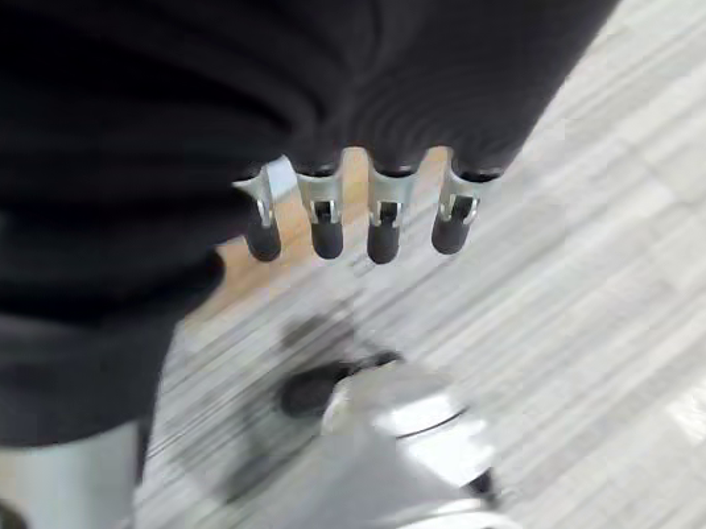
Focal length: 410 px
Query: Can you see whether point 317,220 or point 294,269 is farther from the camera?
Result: Point 294,269
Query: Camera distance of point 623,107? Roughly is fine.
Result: 28 inches
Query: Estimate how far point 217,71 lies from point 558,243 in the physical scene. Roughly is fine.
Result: 27 inches
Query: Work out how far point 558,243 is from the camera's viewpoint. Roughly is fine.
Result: 26 inches
